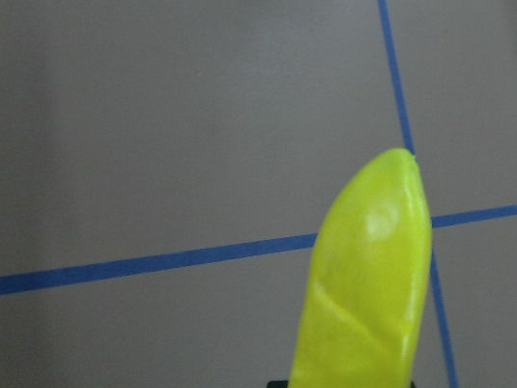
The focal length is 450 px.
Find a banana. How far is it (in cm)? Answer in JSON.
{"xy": [359, 333], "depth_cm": 12.9}
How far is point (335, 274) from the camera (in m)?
0.138
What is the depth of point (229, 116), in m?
0.325
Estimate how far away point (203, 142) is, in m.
0.313
